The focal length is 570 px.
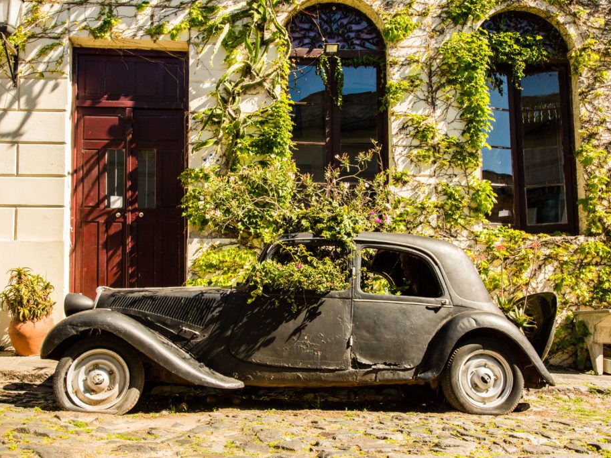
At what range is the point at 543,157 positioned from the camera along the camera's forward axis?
8313 millimetres

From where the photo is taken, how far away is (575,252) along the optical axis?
7.69m

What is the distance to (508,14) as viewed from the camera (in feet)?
27.5

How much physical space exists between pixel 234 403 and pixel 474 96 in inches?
207

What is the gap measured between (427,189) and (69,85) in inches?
200

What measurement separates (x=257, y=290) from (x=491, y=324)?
196cm

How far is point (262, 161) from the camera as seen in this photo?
24.8ft

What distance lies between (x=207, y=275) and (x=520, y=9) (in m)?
5.90

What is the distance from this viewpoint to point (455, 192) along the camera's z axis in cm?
771

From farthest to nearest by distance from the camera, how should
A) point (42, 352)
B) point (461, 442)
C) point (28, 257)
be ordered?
point (28, 257)
point (42, 352)
point (461, 442)

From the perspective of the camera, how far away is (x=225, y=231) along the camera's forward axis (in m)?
7.43

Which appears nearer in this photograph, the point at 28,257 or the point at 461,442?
the point at 461,442

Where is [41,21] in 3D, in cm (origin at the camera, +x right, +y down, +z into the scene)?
(-356, -281, 762)

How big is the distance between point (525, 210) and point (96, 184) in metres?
6.05

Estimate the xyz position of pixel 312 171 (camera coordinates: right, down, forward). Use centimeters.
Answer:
(10, -83, 812)

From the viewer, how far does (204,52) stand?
7.80 m

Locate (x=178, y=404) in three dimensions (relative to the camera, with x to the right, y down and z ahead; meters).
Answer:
(-1.12, 1.53, 4.95)

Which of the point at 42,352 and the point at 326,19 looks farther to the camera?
the point at 326,19

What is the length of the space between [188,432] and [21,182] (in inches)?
190

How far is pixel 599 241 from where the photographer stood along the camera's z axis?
7745 millimetres

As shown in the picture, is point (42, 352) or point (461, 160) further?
point (461, 160)

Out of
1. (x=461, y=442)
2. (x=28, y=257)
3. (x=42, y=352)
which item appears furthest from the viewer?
(x=28, y=257)

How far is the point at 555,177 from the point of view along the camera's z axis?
8.28 m
